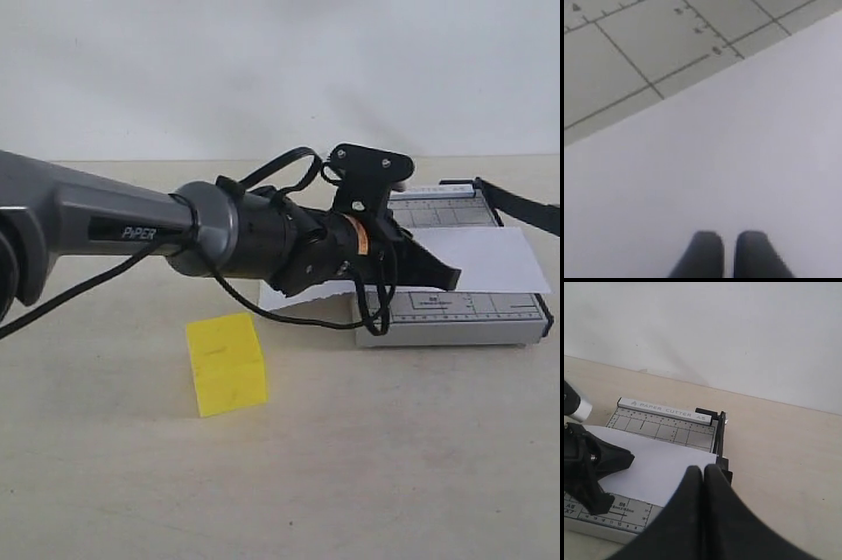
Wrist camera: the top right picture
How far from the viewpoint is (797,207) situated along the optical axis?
5.61 inches

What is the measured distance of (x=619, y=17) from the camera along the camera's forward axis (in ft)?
0.600

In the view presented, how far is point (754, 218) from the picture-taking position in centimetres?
14.0

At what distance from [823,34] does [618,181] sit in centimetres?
8.6

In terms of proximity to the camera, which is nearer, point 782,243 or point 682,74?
point 782,243

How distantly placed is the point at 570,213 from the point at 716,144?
42 mm

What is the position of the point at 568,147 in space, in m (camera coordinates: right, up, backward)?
(-0.035, -0.002, -0.149)

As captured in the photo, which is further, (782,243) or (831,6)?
(831,6)

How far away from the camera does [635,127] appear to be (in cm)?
15.5

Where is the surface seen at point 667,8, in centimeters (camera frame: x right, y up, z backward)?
(-1.2, 4.3, -18.8)

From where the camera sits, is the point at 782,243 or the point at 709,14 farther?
the point at 709,14

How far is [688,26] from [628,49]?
0.022 meters

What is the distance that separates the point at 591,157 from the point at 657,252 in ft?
0.105

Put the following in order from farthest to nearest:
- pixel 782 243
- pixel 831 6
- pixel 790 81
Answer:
pixel 831 6 → pixel 790 81 → pixel 782 243

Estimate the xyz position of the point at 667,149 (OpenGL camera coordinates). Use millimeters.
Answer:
(-10, -3, -151)

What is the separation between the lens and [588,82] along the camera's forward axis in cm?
16.6

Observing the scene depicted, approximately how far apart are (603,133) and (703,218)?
3.7cm

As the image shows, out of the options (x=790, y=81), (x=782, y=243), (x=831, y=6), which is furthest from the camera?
(x=831, y=6)

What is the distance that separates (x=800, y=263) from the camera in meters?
0.133

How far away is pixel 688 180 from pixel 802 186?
30 millimetres

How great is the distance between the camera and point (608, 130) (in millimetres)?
153

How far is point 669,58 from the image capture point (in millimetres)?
175

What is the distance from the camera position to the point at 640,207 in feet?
0.456
